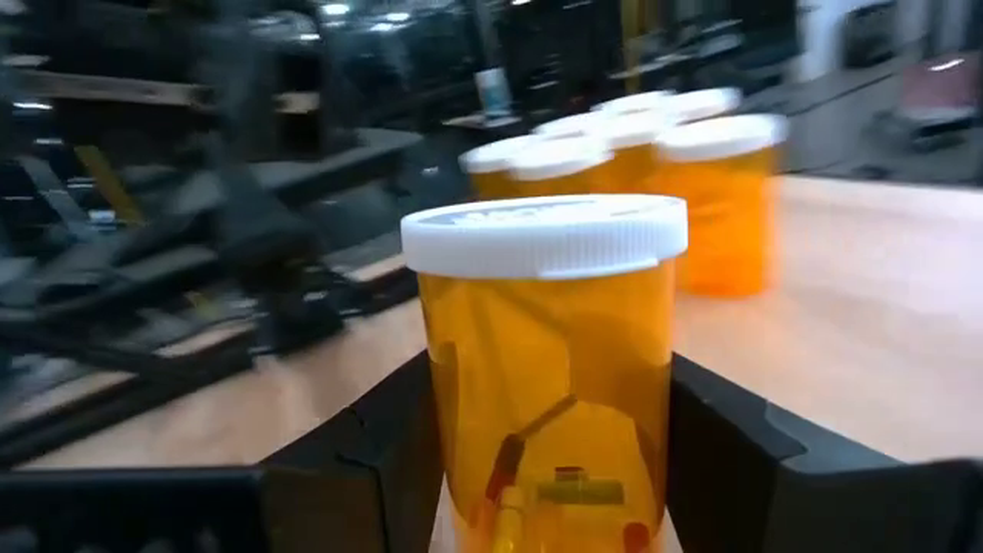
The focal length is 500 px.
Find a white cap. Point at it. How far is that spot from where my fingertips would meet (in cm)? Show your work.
Where the fingertips would meet: pixel (550, 362), depth ≈ 10.9 cm
White cap: pixel (599, 235), depth ≈ 6.9 cm
Ahead = object depth − fingertip depth = 6.9 − 10.9 = -4.0 cm
Right of the fingertips ≈ 0.3 cm
Down from the fingertips ≈ -2.4 cm
Distance = √(ahead² + right² + down²) = √((-4.0)² + 0.3² + (-2.4)²) = 4.7 cm
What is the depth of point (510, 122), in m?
2.309
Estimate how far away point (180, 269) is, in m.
0.840
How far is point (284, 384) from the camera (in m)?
0.526
